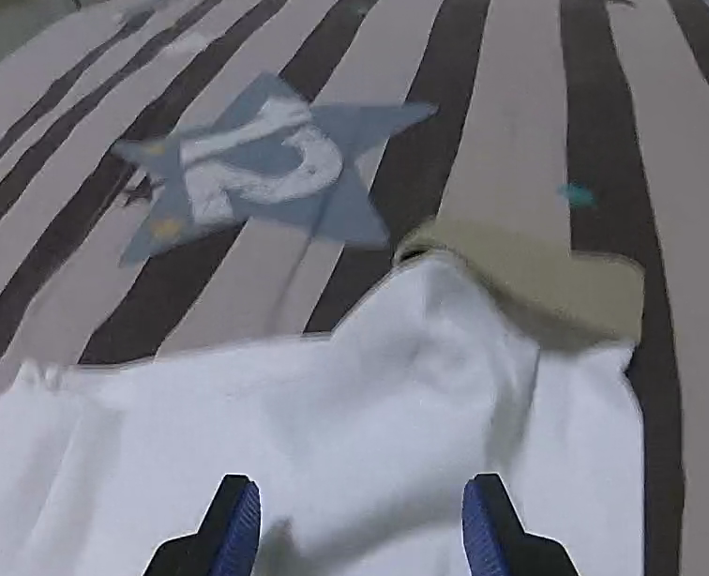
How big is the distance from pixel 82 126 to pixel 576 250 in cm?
38.6

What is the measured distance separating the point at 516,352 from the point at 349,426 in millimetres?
55

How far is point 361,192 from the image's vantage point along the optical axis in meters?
0.28

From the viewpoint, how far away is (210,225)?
289mm

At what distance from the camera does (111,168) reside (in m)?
0.36

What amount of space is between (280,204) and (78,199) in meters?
0.15

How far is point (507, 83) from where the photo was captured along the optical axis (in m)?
0.34

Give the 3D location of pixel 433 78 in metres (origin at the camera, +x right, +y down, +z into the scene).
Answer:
(0.051, -0.139, 0.363)

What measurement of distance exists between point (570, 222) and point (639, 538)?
14.4 cm

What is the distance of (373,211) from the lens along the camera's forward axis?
272 mm

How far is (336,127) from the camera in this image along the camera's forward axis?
33.5 centimetres

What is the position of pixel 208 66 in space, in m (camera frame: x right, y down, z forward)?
(-0.121, -0.187, 0.450)

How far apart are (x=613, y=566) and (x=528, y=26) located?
394mm

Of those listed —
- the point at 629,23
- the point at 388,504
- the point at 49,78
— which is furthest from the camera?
the point at 49,78

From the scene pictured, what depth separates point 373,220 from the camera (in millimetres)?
267

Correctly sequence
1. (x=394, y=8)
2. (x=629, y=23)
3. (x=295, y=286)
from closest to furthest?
(x=295, y=286) → (x=629, y=23) → (x=394, y=8)

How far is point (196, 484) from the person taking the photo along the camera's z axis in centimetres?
17.4

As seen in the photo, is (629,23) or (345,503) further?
(629,23)

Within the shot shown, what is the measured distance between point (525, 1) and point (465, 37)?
0.10m

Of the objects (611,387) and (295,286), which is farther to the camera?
(295,286)

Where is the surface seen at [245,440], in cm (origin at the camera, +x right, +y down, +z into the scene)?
(-3.6, 4.9, 18.1)

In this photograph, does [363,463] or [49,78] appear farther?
[49,78]

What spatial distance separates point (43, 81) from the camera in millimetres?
557
